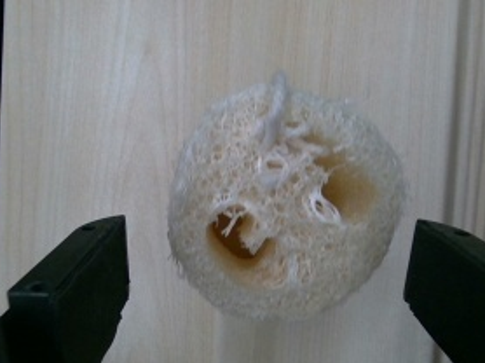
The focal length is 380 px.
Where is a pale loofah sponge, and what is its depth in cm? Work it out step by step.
Location: (288, 187)
Edge pixels: (227, 311), (334, 103)
Apparent size = sqrt((334 - 227)^2 + (311 - 103)^2) = 234 px
True size ≈ 5.8 cm
Distance = focal length * true size / apparent size = 380 * 5.8 / 234 = 9.4 cm
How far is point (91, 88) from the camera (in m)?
0.18
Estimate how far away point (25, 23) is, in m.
0.18
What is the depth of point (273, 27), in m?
0.17
